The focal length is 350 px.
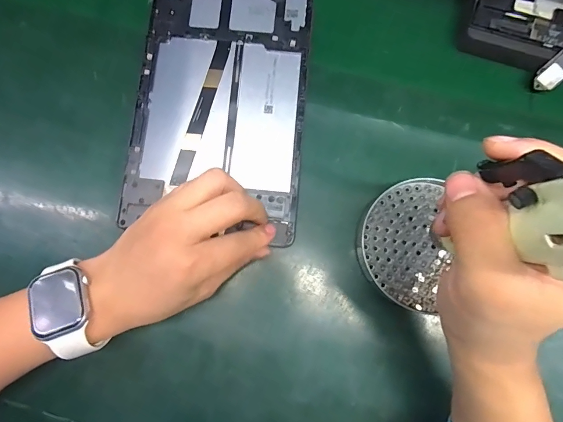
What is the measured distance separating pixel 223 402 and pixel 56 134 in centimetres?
28.8

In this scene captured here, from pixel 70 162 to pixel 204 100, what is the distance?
0.143 meters

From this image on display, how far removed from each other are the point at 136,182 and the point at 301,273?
16.5cm

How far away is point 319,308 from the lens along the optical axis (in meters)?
0.315

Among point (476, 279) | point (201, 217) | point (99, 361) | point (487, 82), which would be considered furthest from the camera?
point (487, 82)

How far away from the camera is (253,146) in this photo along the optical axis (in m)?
0.308

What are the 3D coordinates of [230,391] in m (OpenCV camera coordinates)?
(-0.044, 0.153, 0.299)

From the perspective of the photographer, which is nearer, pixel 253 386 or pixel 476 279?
pixel 476 279

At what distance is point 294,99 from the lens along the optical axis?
1.038 ft

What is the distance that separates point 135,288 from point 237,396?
0.448ft

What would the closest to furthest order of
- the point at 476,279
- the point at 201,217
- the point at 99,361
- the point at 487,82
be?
the point at 476,279 → the point at 201,217 → the point at 99,361 → the point at 487,82

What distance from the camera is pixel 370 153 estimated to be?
13.42 inches

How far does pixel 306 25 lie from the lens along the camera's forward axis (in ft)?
1.074

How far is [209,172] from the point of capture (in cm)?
25.2

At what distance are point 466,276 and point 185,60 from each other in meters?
0.280

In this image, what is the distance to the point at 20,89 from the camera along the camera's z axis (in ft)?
1.051

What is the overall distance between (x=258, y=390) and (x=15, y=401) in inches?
8.05

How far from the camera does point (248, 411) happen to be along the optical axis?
298 millimetres

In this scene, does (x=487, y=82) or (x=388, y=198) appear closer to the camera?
(x=388, y=198)

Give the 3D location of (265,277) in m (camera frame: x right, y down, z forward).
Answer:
(-0.015, 0.060, 0.319)

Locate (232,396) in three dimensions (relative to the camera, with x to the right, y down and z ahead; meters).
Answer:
(-0.042, 0.157, 0.298)

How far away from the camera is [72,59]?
0.330 metres
